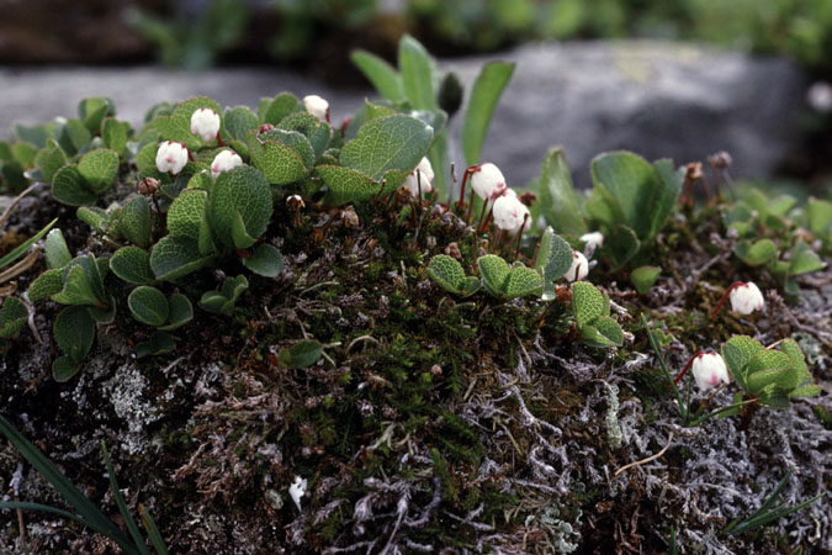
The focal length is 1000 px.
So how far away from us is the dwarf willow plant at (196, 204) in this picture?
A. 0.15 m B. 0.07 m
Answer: A
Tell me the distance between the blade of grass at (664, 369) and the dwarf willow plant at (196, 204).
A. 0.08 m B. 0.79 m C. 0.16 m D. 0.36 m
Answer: A
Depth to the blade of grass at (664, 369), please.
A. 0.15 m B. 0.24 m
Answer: A
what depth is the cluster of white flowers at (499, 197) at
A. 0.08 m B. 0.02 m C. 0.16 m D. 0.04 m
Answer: C
